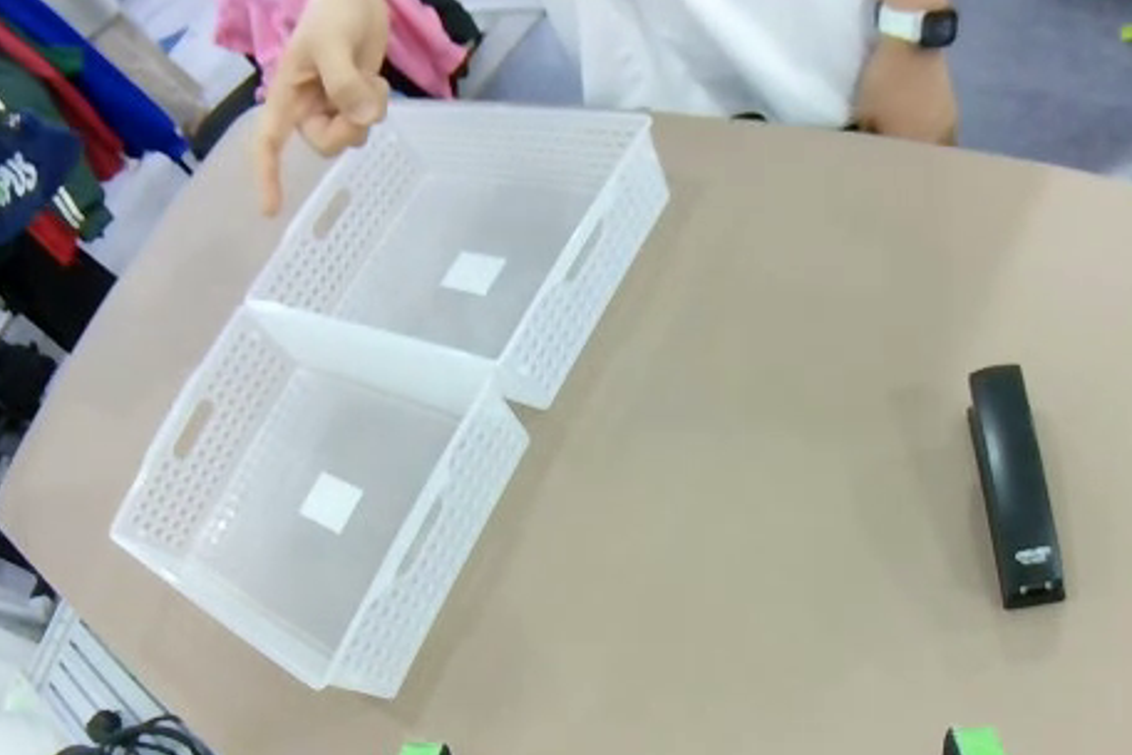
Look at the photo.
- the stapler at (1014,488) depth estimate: 42.0 centimeters.
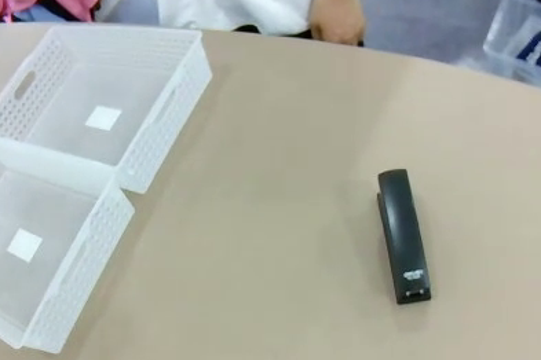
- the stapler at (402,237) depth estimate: 42.1 centimeters.
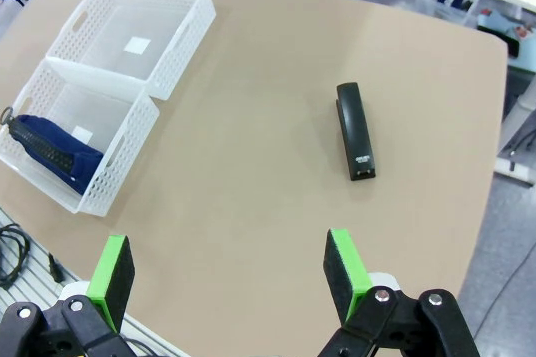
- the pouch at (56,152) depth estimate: 51.0 centimeters.
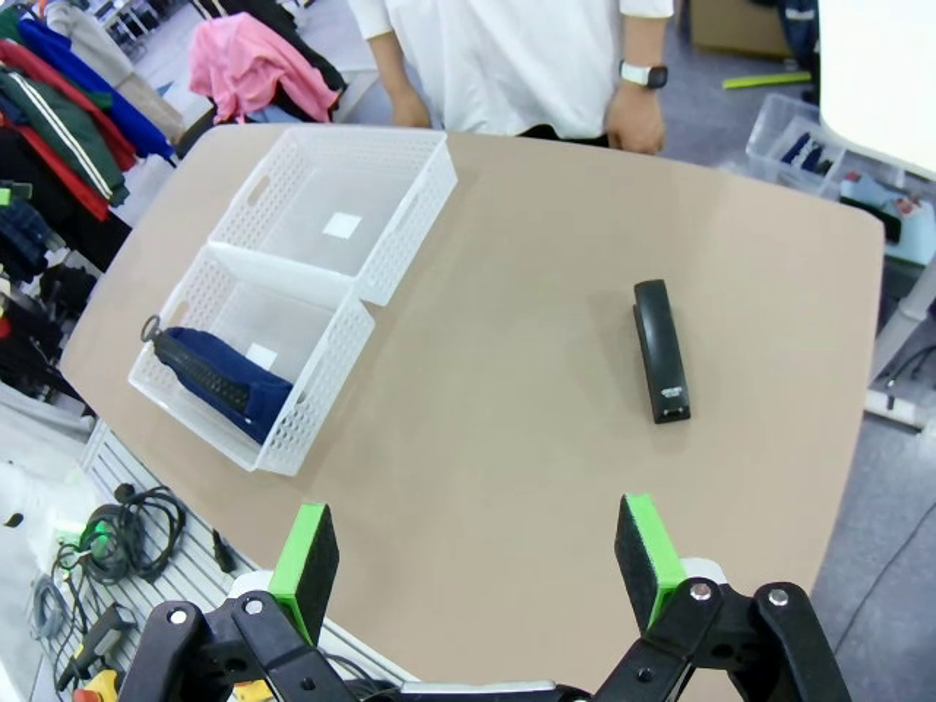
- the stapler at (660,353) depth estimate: 42.1 centimeters.
